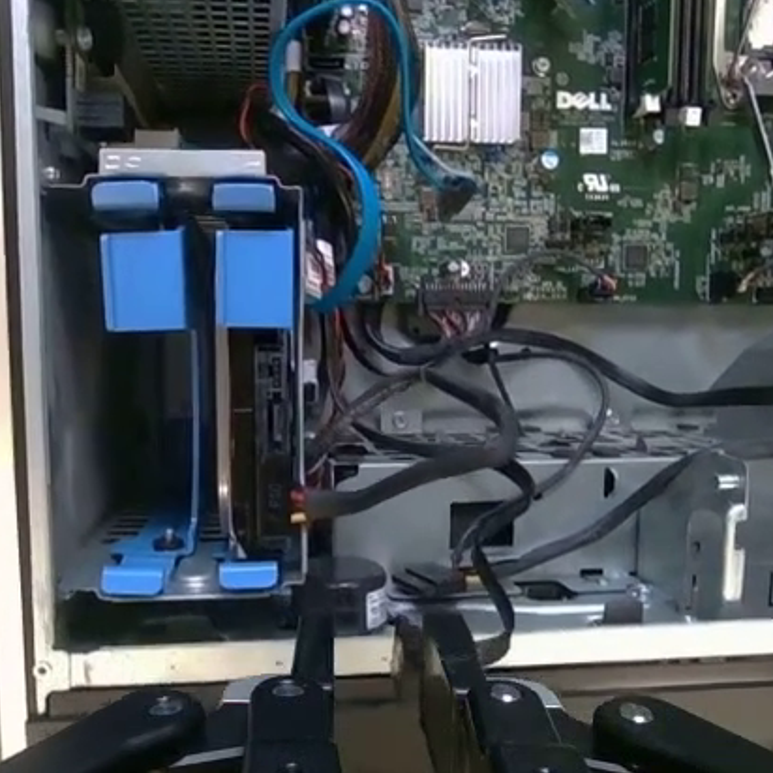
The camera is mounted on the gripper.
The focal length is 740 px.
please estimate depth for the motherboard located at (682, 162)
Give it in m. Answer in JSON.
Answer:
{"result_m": 0.344}
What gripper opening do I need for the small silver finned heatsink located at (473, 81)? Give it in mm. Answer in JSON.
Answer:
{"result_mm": 43}
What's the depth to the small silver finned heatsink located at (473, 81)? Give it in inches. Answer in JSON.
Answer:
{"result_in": 12.8}
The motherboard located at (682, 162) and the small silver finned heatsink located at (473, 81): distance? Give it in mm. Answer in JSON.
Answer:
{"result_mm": 107}
